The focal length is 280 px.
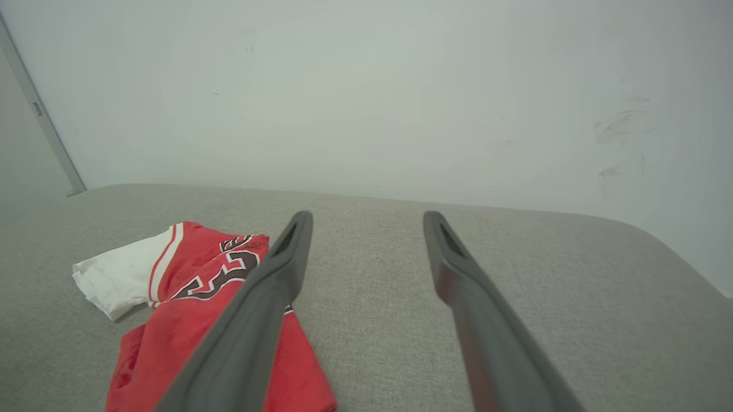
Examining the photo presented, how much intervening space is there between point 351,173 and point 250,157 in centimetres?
26.3

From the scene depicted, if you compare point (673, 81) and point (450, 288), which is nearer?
point (450, 288)

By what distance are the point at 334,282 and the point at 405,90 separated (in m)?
0.42

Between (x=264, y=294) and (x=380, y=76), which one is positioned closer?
(x=264, y=294)

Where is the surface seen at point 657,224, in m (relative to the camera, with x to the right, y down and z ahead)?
(0.634, 0.049, 0.577)

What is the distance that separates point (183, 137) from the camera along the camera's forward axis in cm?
71.8

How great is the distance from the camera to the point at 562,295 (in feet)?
0.95

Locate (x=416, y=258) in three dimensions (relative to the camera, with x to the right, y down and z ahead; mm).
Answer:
(62, 69, 341)

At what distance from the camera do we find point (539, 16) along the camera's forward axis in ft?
1.53

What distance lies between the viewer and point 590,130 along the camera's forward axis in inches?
20.75

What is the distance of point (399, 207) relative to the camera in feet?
1.54

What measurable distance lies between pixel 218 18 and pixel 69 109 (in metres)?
0.58

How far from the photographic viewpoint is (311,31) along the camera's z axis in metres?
0.55

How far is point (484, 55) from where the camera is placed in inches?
20.04

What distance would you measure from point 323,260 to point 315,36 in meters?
0.45

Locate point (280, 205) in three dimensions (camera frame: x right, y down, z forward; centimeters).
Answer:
(-14.4, 0.5, 47.7)

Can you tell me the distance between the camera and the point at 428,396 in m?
0.21

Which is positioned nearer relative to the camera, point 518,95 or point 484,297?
point 484,297

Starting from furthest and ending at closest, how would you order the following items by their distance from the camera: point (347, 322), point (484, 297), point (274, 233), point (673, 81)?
point (673, 81)
point (274, 233)
point (347, 322)
point (484, 297)

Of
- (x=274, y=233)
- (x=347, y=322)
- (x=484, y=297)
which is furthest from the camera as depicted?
(x=274, y=233)

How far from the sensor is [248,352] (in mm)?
61

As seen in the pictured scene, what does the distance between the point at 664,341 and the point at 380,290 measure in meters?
0.27
